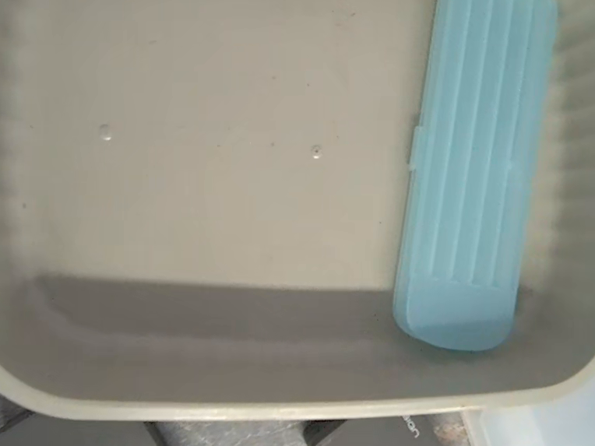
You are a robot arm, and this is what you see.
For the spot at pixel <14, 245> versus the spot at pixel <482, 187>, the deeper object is the spot at pixel <482, 187>.
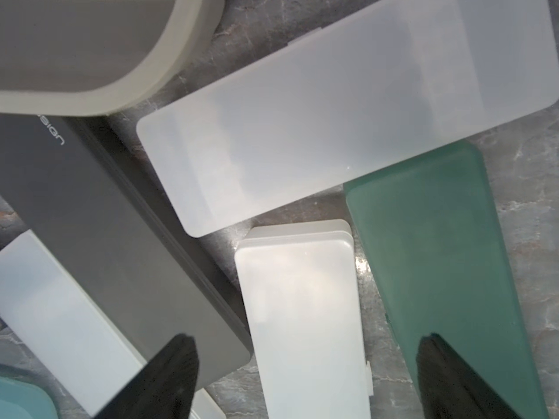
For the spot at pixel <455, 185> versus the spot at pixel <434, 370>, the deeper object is the spot at pixel <455, 185>.
